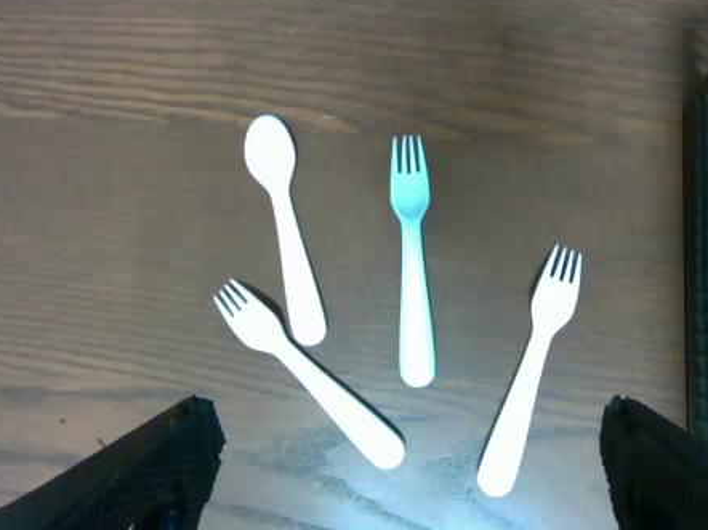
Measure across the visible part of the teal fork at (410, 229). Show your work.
Actual size ≈ 16.3 cm
Edge pixels: (408, 136), (416, 386)
Size in pixels = √((416 − 408)² + (386 − 136)²) = 250 px
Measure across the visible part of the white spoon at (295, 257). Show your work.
Actual size ≈ 15.8 cm
Edge pixels: (261, 117), (317, 343)
Size in pixels = √((317 − 261)² + (343 − 117)²) = 233 px
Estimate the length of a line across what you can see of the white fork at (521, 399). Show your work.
Actual size ≈ 15.9 cm
Edge pixels: (490, 493), (571, 250)
Size in pixels = √((571 − 490)² + (493 − 250)²) = 256 px
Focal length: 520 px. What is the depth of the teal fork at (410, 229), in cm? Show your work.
Distance = focal length × actual size ÷ size in pixels = 520 × 16.3 ÷ 250 = 33.9 cm
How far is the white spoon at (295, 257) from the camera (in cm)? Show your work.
Distance = focal length × actual size ÷ size in pixels = 520 × 15.8 ÷ 233 = 35.3 cm
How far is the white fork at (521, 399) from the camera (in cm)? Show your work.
Distance = focal length × actual size ÷ size in pixels = 520 × 15.9 ÷ 256 = 32.3 cm
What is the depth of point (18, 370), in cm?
34.8
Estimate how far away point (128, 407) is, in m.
0.340
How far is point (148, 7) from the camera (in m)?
0.381
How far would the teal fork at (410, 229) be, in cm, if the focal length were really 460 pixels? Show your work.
Distance = focal length × actual size ÷ size in pixels = 460 × 16.3 ÷ 250 = 30.0 cm
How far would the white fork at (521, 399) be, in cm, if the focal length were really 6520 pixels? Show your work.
Distance = focal length × actual size ÷ size in pixels = 6520 × 15.9 ÷ 256 = 405.0 cm
